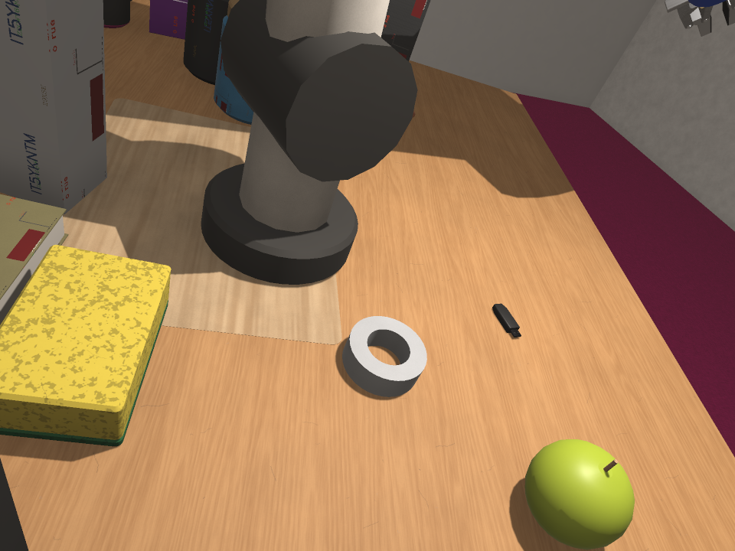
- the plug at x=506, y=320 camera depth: 17 inches
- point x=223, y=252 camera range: 15 inches
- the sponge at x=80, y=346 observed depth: 11 inches
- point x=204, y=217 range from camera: 16 inches
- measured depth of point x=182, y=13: 26 inches
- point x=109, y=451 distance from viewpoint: 11 inches
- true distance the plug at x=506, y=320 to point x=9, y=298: 14 inches
